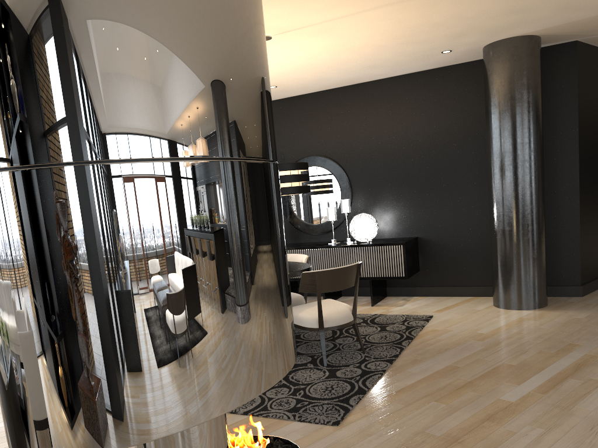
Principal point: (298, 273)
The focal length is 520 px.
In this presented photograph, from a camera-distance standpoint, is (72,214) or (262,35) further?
(262,35)

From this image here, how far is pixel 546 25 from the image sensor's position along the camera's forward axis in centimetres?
477

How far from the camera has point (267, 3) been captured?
359cm

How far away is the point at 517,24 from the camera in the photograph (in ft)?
15.2

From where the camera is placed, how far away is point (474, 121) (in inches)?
234

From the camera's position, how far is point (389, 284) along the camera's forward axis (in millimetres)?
6735

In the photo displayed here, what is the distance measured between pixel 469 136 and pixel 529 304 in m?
2.05

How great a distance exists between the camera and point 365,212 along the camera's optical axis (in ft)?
22.0

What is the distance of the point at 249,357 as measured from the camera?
4.19 feet

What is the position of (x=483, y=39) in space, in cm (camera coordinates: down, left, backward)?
(-228, -179, -501)

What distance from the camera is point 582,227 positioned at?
5696mm

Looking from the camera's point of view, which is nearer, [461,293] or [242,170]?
[242,170]

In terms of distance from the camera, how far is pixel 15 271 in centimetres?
101

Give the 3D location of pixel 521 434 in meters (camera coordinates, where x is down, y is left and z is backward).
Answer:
(0.88, -1.21, -2.80)

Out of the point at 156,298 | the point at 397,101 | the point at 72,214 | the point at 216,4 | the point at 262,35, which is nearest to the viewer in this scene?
the point at 72,214

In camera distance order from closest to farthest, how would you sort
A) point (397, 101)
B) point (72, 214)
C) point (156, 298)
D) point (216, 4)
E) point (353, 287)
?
point (72, 214)
point (156, 298)
point (216, 4)
point (397, 101)
point (353, 287)

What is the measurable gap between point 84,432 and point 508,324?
458 centimetres

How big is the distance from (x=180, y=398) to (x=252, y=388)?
212mm

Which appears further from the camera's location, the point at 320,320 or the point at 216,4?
the point at 320,320

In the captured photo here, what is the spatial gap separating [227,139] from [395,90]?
559 centimetres

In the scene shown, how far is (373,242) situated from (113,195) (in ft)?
17.5

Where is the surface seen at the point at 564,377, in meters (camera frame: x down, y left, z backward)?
(0.71, -1.82, -3.53)

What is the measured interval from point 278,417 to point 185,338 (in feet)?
7.60
